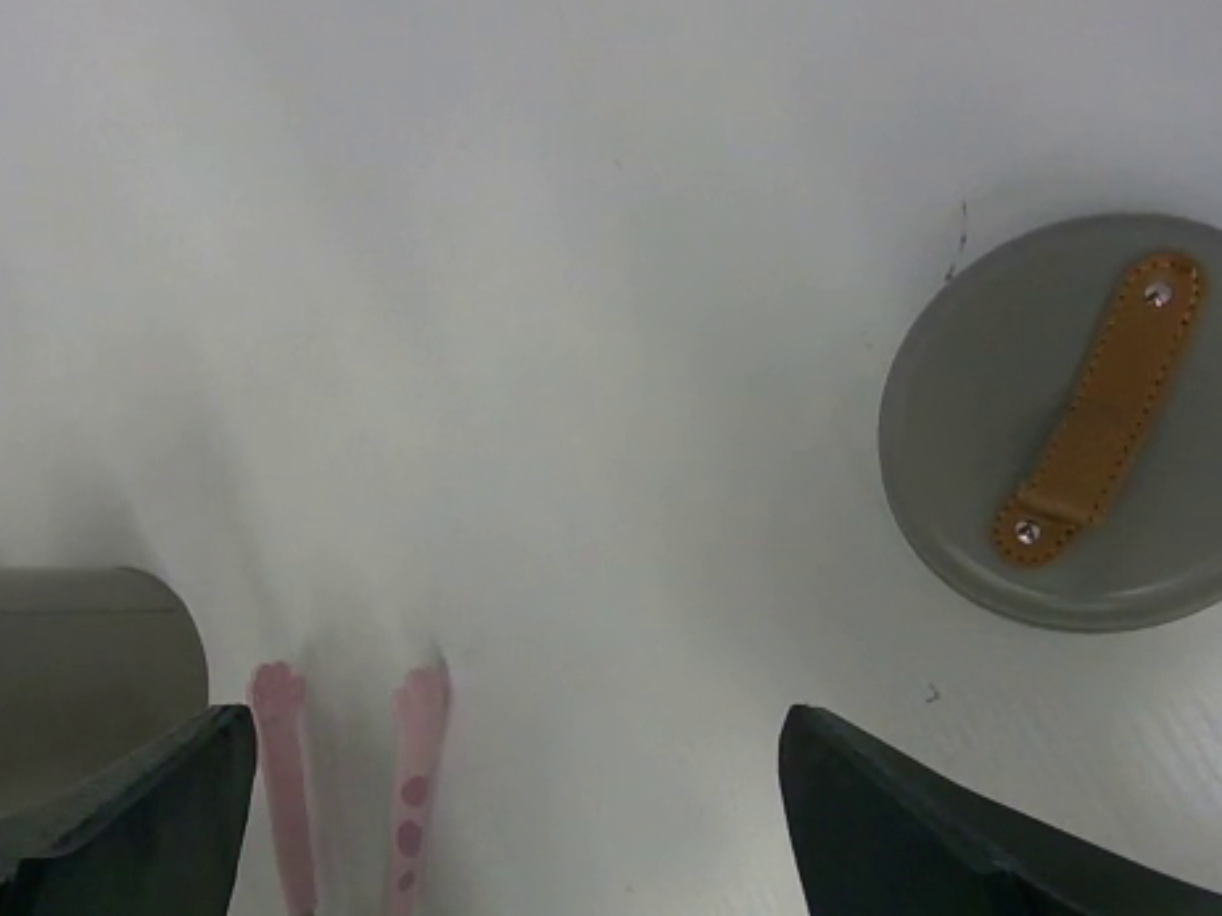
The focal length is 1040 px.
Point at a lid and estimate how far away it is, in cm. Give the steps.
Pixel: (1109, 423)
Edge pixels: (1112, 215), (1112, 629)
Size in the image = 629 - 215 = 414 px
True size ≈ 10.6 cm
Distance from the camera = focal length × true size / size in the image = 1040 × 10.6 / 414 = 26.6 cm
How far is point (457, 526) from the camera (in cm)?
37.8
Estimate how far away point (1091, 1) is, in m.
0.279
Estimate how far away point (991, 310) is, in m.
0.274
